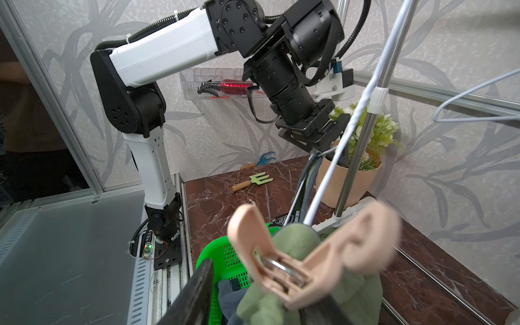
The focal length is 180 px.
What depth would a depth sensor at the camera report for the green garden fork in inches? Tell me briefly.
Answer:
Close to 31.2 in.
